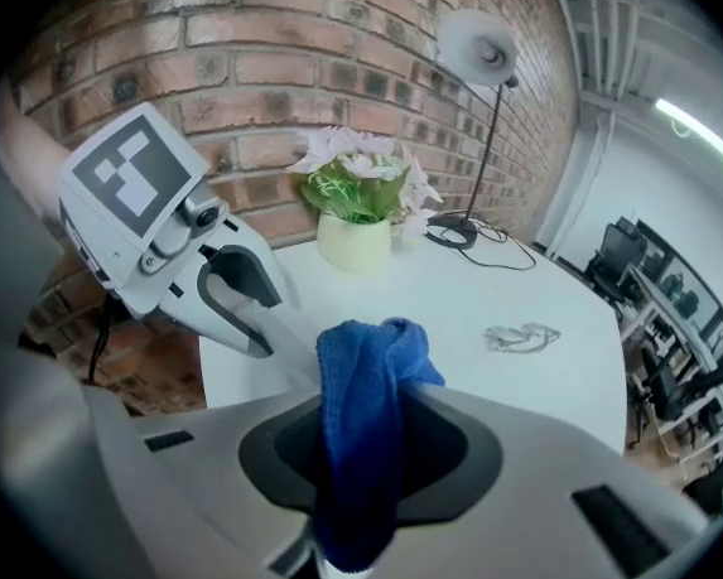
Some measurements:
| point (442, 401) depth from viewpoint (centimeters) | 7.1 |
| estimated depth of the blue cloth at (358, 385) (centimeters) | 8.0 |
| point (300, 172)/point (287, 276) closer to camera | point (300, 172) |
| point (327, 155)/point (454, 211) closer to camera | point (327, 155) |
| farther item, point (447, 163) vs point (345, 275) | point (447, 163) |
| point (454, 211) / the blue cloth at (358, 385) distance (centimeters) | 67.2 |
